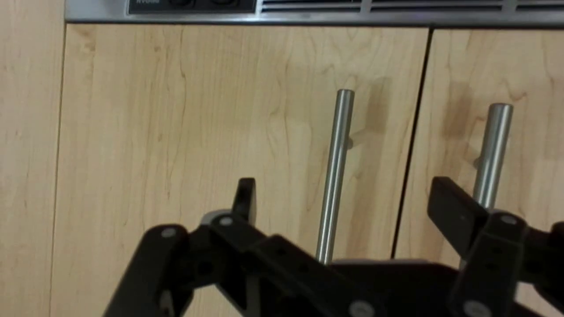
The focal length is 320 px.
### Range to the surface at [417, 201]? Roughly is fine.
Depth: 24 centimetres.

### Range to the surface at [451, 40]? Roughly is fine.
Depth: 22 centimetres.

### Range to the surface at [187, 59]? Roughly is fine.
Depth: 30 centimetres.

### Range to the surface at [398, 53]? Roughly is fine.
Depth: 24 centimetres.

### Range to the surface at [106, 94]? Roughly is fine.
Depth: 35 centimetres.

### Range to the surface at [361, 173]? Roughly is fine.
Depth: 25 centimetres.

